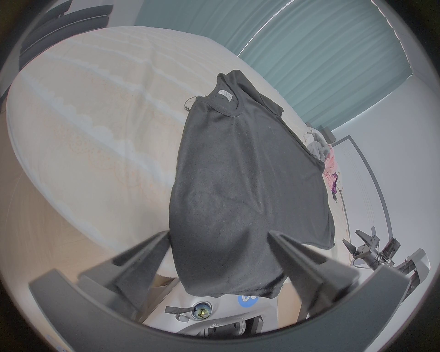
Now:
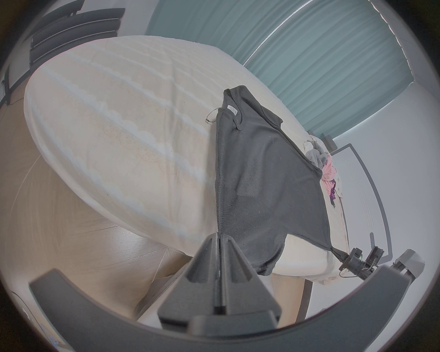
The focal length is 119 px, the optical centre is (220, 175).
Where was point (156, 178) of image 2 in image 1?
[111, 193]
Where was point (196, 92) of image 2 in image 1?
[179, 75]
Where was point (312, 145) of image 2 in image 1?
[313, 137]
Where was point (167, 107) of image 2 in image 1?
[136, 93]
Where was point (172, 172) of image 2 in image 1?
[133, 183]
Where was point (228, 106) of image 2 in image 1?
[220, 91]
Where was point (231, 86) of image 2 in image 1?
[224, 71]
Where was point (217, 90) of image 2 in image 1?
[207, 75]
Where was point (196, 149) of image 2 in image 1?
[171, 145]
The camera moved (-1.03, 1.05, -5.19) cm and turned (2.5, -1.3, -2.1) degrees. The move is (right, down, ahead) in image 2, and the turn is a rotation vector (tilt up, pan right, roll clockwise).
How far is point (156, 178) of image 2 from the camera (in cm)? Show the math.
Match in image 1: (111, 193)
Lens distortion: too large to triangulate
Estimated depth ≈ 12.3 cm
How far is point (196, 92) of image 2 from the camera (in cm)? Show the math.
Match in image 1: (179, 75)
Lens distortion: too large to triangulate
Estimated depth ≈ 23.1 cm
